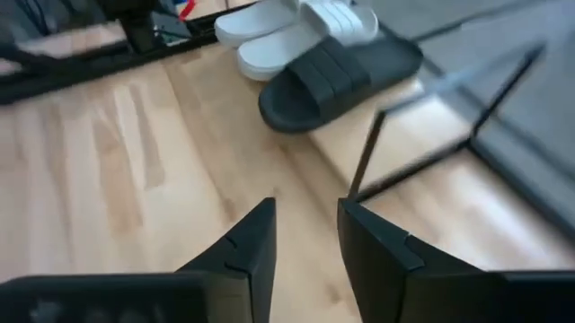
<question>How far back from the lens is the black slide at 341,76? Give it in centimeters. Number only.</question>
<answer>36.7</answer>
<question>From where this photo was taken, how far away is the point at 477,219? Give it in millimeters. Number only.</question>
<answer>367</answer>
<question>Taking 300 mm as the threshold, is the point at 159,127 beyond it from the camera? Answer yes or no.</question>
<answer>yes</answer>
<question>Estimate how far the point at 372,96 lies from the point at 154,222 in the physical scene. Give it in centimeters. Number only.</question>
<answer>34.3</answer>
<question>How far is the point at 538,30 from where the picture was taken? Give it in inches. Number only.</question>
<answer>82.0</answer>
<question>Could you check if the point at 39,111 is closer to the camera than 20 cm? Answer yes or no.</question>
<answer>no</answer>
